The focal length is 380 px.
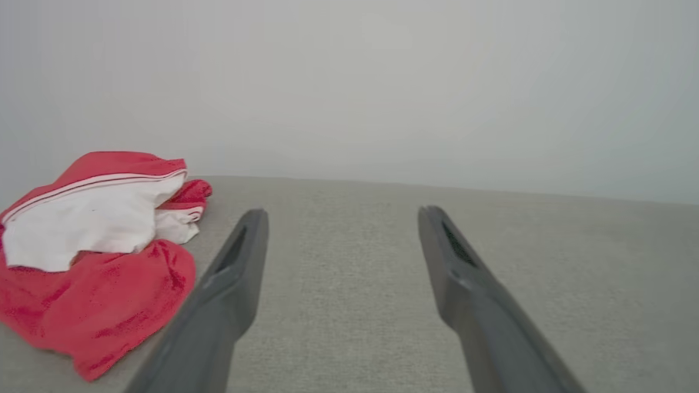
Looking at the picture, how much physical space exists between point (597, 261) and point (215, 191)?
0.42 metres

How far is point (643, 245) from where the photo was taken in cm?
38.4

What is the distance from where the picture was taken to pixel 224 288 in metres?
0.08

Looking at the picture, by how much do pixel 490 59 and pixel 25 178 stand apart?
82.8 cm

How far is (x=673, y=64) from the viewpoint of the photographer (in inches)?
22.95

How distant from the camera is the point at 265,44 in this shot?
554mm

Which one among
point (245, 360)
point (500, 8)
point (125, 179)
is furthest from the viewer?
point (500, 8)

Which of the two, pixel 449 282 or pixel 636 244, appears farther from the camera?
pixel 636 244

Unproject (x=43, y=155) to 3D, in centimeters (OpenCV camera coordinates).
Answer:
(-53.3, -7.0, 63.8)

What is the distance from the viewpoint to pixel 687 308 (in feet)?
1.03

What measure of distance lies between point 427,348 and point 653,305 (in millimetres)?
200

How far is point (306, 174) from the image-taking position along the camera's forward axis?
26.15 inches

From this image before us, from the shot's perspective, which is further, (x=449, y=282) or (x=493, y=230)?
(x=493, y=230)

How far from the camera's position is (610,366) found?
0.27m

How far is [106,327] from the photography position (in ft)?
0.86

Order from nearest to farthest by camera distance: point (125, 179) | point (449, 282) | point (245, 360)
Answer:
point (449, 282) → point (245, 360) → point (125, 179)

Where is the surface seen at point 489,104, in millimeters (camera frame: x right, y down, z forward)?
(229, -150, 609)

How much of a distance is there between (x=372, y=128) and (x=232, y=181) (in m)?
0.25

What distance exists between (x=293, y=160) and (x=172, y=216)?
301 millimetres

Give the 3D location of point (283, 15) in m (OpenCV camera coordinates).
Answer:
(-0.097, -0.265, 0.532)

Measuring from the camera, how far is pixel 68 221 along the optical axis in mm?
318

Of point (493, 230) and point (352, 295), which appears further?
point (493, 230)

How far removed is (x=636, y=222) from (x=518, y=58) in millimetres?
292
